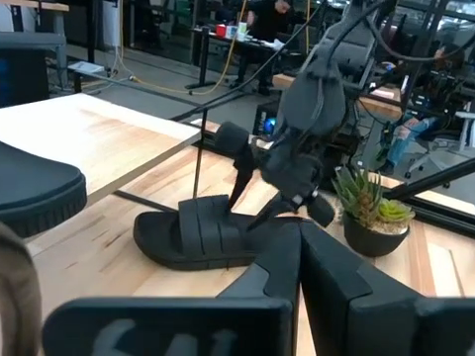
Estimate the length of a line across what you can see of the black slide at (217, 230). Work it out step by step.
Real size ≈ 9.9 cm
Opposite edges: (215, 195), (221, 267)
Size in pixels = √((221 − 215)² + (267 − 195)²) = 72 px
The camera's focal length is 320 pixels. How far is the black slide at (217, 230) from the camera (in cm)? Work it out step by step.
Distance from the camera = focal length × real size ÷ size in pixels = 320 × 9.9 ÷ 72 = 44.0 cm
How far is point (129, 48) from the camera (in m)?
5.264
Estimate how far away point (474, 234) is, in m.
0.652
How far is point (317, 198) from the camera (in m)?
0.423
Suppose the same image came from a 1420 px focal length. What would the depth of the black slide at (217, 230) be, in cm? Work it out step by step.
Distance from the camera = focal length × real size ÷ size in pixels = 1420 × 9.9 ÷ 72 = 195.2 cm
